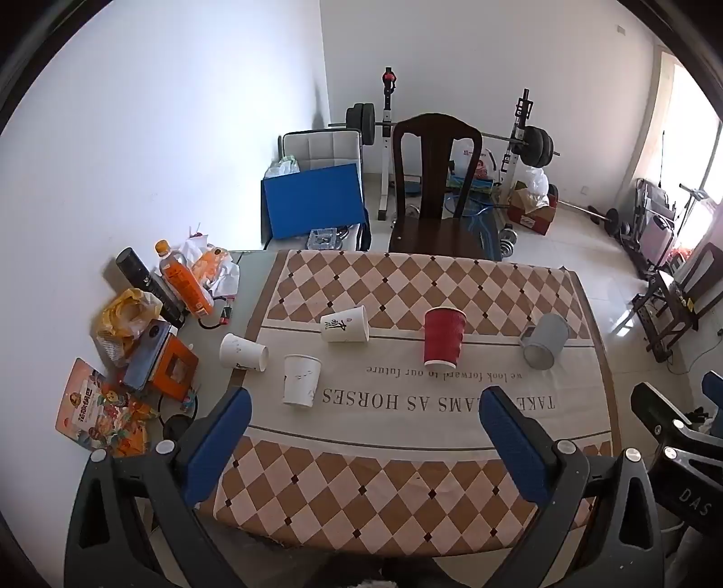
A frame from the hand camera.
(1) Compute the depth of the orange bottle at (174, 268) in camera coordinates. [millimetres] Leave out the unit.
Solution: 492
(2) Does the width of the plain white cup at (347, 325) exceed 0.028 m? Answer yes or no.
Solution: yes
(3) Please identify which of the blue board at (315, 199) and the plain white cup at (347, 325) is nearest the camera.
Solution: plain white cup
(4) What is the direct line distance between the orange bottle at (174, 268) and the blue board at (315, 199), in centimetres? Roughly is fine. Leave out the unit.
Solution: 82
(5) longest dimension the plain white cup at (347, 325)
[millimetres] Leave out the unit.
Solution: 95
